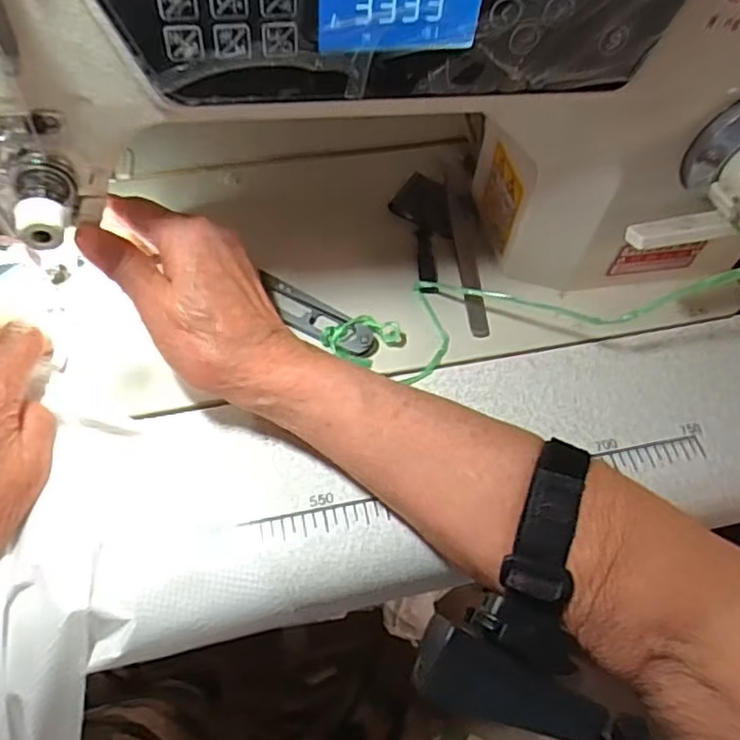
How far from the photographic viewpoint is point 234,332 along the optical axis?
11.72 inches

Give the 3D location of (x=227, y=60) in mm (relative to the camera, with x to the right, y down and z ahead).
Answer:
(-49, -106, 223)

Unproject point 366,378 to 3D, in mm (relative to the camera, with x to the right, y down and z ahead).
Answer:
(-1, 4, 295)

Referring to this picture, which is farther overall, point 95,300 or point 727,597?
point 95,300

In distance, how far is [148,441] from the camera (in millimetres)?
322

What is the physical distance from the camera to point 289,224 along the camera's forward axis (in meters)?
0.41

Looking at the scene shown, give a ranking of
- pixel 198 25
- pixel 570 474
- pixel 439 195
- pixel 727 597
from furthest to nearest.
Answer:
pixel 439 195, pixel 570 474, pixel 727 597, pixel 198 25

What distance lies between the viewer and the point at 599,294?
39.0cm

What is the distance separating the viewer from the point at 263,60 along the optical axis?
225mm

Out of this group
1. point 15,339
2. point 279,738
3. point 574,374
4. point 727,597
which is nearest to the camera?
point 727,597

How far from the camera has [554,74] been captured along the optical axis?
0.826 ft

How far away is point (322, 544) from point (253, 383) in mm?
82

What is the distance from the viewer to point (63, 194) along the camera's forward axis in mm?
251

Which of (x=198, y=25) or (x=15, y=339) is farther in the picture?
(x=15, y=339)

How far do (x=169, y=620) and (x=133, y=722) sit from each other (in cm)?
25.8

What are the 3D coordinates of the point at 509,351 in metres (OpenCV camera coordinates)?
(0.078, -0.011, 0.365)

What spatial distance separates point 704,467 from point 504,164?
19.4cm

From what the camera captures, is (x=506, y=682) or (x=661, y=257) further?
(x=661, y=257)

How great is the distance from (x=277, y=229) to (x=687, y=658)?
310mm

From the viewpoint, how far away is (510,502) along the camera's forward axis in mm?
265

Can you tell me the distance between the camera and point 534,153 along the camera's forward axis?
31.8 centimetres

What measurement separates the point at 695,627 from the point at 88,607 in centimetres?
24.0

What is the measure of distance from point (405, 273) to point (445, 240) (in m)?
0.03
